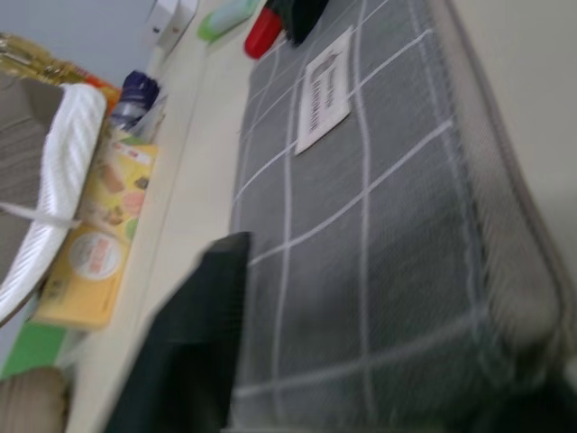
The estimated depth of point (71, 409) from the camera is 31.7 cm.
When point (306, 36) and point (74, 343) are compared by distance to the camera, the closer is point (306, 36).
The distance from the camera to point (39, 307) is 29.5 cm.
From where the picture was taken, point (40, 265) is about 28.3 cm away.
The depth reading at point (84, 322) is 31.4 cm.
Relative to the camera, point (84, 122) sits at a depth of 35.5 cm.
